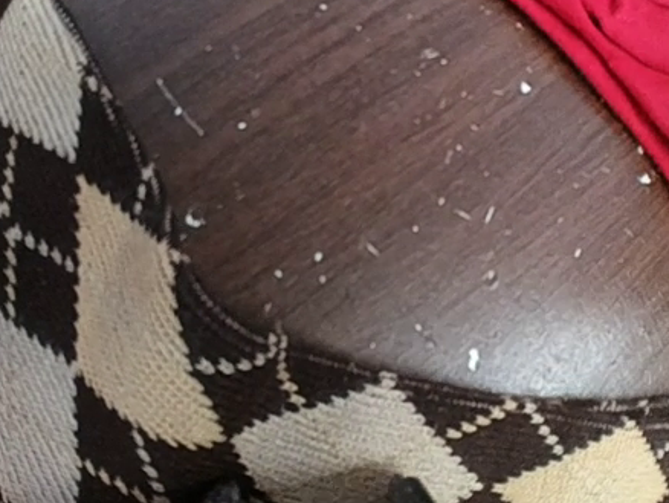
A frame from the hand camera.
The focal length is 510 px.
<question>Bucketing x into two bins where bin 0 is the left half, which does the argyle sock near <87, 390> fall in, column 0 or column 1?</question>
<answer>column 0</answer>
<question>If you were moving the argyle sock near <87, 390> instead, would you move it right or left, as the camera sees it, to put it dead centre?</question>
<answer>right</answer>
